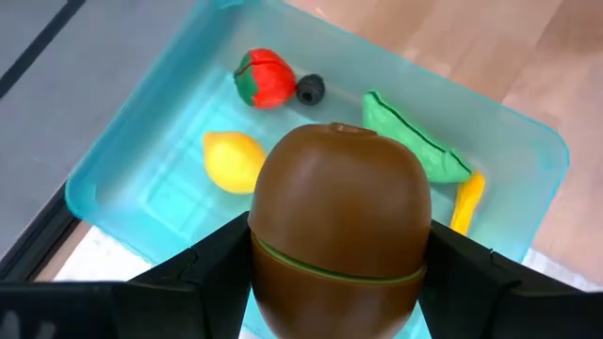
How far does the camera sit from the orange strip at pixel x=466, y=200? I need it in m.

0.226 metres

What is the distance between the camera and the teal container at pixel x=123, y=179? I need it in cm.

23.1 centimetres

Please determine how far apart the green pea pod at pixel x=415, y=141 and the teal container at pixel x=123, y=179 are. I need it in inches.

8.6 inches

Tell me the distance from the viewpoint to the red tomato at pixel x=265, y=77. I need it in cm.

22.2 centimetres

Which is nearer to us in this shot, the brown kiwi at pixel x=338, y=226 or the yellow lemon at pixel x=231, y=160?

the brown kiwi

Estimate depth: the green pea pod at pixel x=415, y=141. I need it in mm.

218 millimetres

